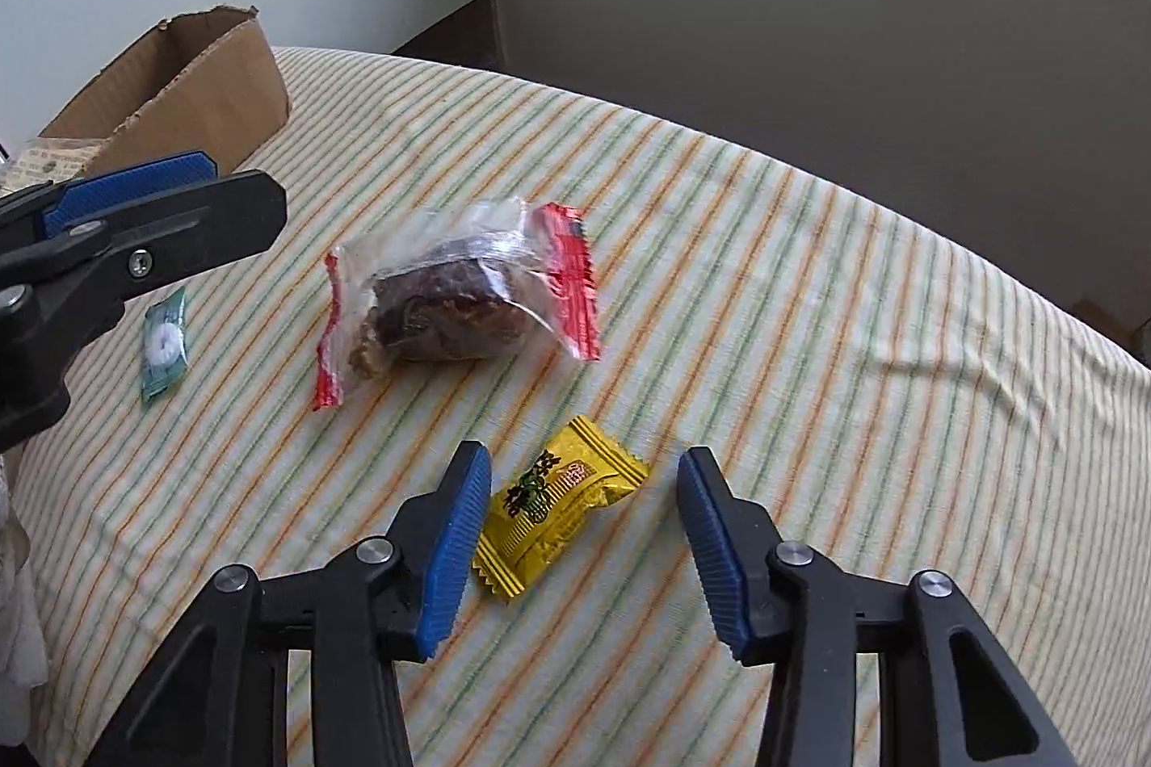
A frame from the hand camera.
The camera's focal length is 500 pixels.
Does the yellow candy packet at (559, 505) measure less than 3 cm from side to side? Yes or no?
Yes
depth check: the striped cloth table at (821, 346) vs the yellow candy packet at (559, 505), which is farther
The striped cloth table sits farther back.
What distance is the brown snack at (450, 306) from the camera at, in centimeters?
Somewhere near 12.1 cm.
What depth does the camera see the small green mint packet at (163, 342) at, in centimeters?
Maybe 14.0 cm.
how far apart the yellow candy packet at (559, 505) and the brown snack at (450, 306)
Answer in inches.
Roughly 2.2 in in a straight line.
